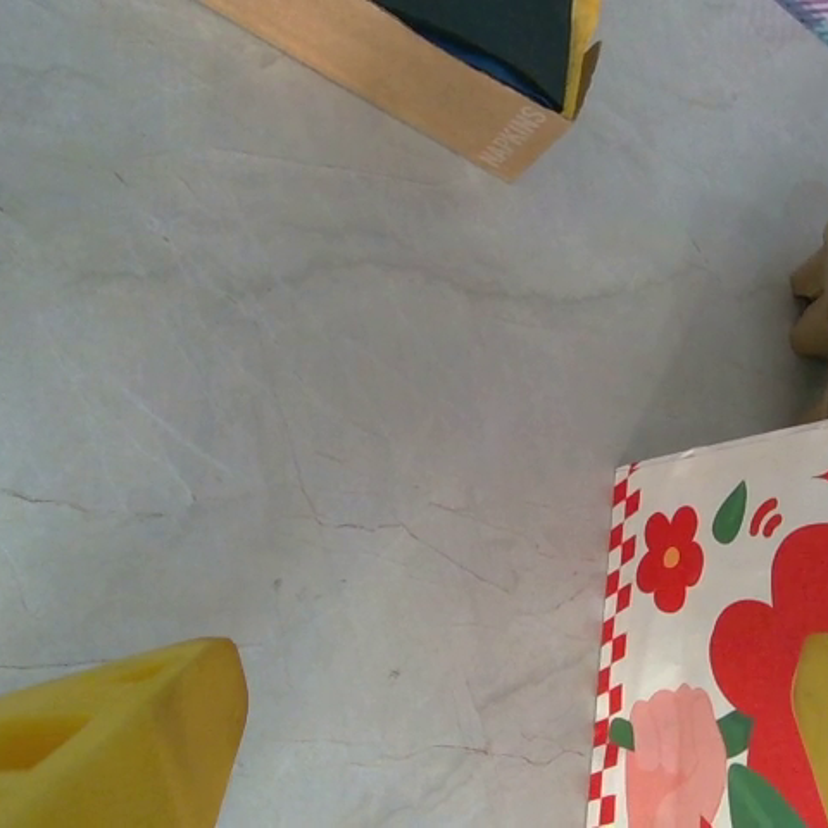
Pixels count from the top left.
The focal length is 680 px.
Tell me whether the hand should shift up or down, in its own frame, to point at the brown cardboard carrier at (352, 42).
up

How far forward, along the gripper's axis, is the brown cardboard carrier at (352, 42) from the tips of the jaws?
25.9 centimetres

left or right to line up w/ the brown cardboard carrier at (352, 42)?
left

